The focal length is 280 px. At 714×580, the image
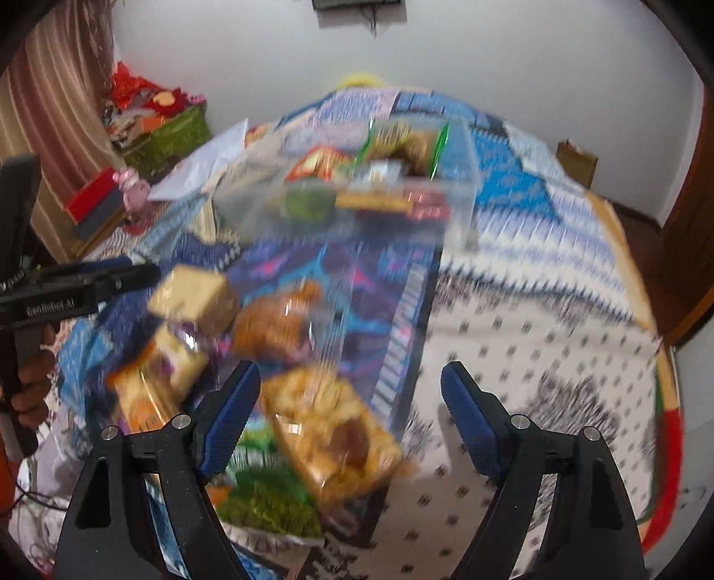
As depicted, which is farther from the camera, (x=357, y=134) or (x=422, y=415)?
(x=357, y=134)

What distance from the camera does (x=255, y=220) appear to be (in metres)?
0.265

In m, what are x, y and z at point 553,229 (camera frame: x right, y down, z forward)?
(0.212, -0.069, 0.223)

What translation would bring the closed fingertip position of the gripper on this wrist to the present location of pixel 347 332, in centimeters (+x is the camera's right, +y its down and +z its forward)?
(-0.2, -1.2, 5.9)

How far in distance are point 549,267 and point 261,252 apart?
0.914ft

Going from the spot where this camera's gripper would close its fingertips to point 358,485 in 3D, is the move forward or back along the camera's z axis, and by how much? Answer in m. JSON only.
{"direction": "back", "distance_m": 0.032}

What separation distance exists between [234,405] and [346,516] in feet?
0.282

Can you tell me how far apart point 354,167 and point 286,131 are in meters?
0.272

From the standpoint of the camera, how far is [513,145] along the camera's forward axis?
1.209 ft

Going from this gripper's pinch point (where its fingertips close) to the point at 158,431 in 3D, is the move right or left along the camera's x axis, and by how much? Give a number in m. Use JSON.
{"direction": "left", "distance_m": 0.059}

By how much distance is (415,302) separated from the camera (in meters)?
0.196

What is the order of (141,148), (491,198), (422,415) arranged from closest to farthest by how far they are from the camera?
(422,415)
(491,198)
(141,148)

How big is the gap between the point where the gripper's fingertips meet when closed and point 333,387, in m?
0.012

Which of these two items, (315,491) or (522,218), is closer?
(315,491)

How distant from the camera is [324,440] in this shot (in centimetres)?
10.8

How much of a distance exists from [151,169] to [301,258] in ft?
5.162

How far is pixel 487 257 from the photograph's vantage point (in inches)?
8.72

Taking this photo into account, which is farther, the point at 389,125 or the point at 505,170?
the point at 505,170

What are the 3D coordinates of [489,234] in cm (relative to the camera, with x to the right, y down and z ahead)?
(13.7, -6.0, 24.0)

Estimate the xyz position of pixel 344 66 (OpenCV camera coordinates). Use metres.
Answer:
(-0.020, -1.100, 0.985)

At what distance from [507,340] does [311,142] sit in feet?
1.423

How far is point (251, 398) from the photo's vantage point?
0.316ft

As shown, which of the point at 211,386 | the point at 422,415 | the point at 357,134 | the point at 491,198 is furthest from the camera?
the point at 357,134

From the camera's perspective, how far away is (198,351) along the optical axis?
6.13 inches

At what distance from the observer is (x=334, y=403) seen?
123mm

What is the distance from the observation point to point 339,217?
236mm

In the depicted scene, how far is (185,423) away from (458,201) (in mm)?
210
